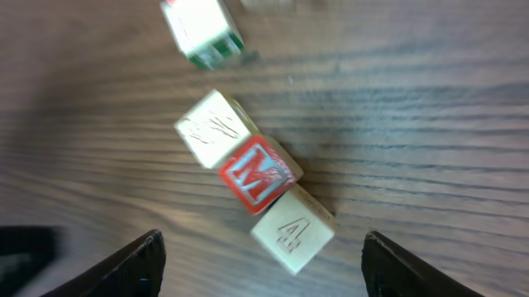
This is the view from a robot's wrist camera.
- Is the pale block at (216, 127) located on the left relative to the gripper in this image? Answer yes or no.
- yes
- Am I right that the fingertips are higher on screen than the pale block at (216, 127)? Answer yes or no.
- no
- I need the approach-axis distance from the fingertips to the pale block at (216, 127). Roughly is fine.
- 6cm
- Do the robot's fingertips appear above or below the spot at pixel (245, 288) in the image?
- above
